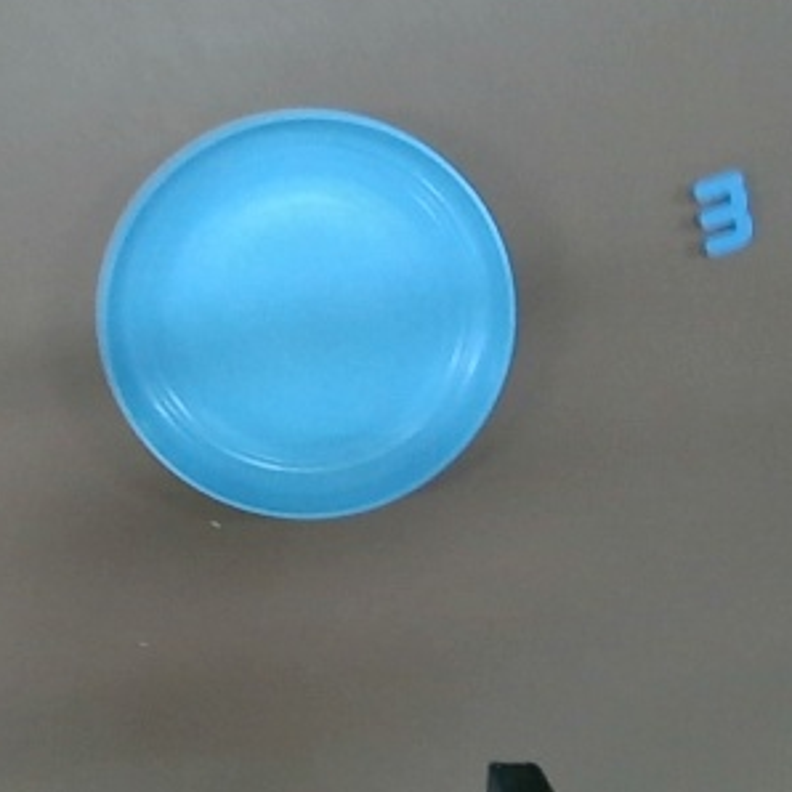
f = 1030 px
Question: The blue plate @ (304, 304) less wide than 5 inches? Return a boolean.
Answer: False

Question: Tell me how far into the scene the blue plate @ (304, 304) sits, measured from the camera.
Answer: 50.6 centimetres.

